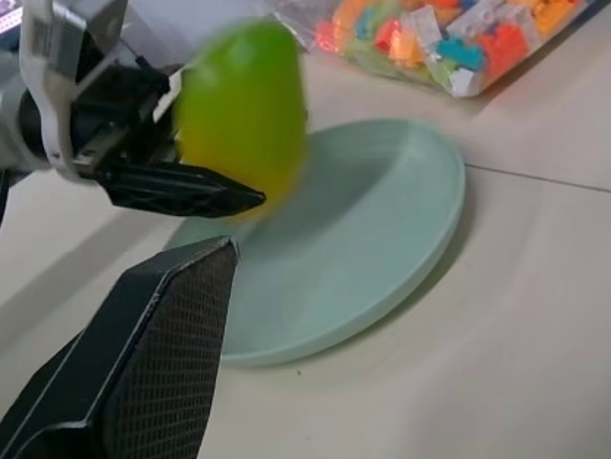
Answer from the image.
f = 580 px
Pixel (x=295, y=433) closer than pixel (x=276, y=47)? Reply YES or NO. YES
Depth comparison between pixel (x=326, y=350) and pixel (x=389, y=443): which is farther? pixel (x=326, y=350)
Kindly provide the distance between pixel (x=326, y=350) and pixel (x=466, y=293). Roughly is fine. 7cm
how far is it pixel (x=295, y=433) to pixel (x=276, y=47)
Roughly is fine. 18cm
